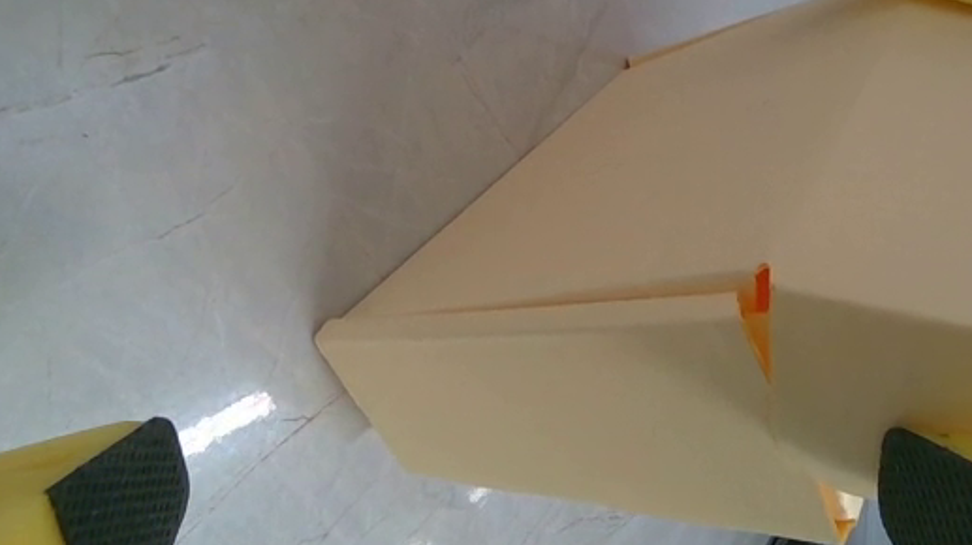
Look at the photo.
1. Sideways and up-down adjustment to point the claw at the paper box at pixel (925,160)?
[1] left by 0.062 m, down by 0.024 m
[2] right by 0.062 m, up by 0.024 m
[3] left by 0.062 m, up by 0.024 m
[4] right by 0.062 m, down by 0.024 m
2
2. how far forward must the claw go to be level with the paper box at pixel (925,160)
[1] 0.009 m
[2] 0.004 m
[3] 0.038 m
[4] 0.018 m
3
